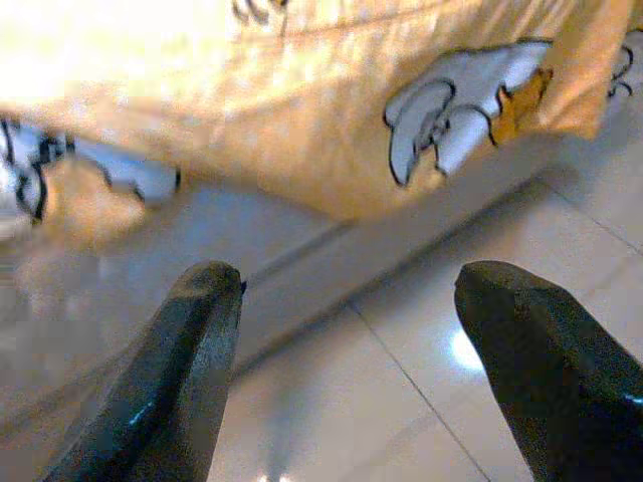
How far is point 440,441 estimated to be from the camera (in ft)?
2.116

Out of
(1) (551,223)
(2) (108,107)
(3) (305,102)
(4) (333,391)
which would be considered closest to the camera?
(2) (108,107)

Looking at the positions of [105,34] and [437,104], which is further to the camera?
[437,104]

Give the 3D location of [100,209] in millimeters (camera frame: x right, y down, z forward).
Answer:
(-179, -23, 330)

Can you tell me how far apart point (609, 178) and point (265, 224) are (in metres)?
0.805

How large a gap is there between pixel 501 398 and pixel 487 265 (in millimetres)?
28

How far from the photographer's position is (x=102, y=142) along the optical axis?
302mm

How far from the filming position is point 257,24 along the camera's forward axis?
1.070 ft

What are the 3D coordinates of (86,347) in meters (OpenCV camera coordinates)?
(-0.259, 0.121, 0.450)

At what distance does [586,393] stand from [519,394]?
0.019m

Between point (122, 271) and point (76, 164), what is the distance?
0.130 m

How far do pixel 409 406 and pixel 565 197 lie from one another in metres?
0.554

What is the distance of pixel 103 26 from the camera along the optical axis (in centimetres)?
30.3

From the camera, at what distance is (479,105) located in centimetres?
50.2

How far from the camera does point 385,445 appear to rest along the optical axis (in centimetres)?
64.8

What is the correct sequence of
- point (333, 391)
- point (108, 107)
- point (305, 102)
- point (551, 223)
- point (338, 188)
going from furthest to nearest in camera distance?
1. point (551, 223)
2. point (333, 391)
3. point (338, 188)
4. point (305, 102)
5. point (108, 107)

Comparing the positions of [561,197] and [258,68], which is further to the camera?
[561,197]

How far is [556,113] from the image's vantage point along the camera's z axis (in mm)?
592

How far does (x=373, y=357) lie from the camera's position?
731 mm

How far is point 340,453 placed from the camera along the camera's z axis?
647 mm

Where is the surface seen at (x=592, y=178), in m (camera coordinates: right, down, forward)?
(0.587, -0.131, 0.885)

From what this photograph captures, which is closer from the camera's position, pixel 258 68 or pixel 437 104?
pixel 258 68

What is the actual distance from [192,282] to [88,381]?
0.507m
